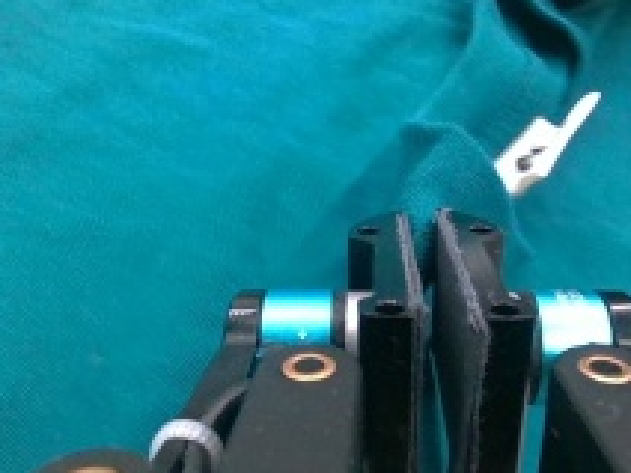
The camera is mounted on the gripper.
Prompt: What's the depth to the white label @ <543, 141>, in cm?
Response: 18.7

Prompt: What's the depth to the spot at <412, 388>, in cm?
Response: 8.3

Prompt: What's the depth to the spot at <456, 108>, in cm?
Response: 18.5

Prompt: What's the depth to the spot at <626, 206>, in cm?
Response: 18.3

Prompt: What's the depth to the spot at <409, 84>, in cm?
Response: 19.2

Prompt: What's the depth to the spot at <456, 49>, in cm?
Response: 20.8

